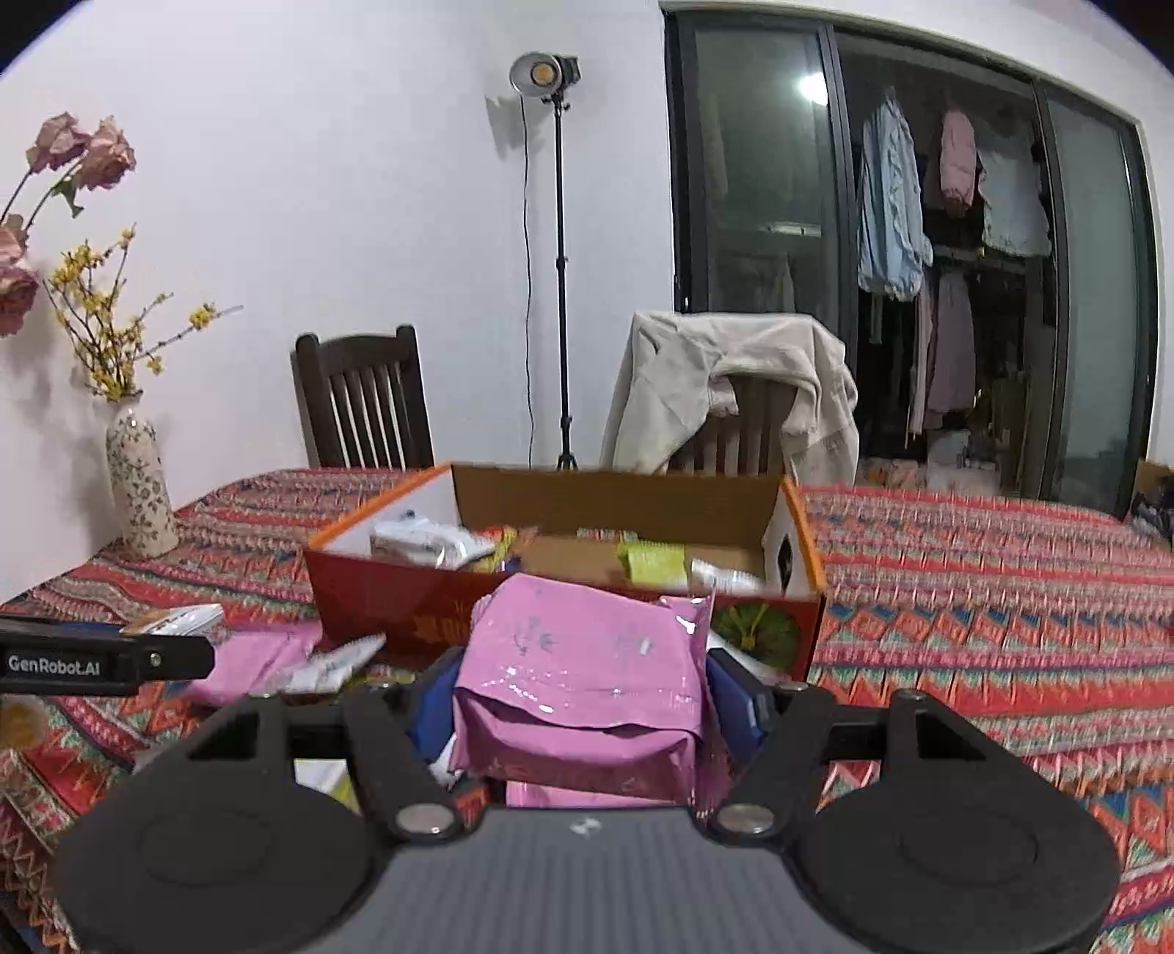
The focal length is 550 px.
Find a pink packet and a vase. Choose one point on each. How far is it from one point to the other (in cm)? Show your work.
Pink packet: at (577, 690), depth ≈ 11.4 cm
Vase: at (132, 448), depth ≈ 44.0 cm
Gap in the image plane ≈ 51.7 cm
Depth gap = 44.0 − 11.4 = 32.6 cm
Distance = √(gap in the image plane² + depth gap²) = √(51.7² + 32.6²) = 61.1 cm
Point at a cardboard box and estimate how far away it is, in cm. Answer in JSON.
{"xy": [727, 521], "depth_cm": 48.2}
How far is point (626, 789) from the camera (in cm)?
10.5
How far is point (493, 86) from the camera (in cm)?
140.8
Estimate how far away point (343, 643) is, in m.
0.350
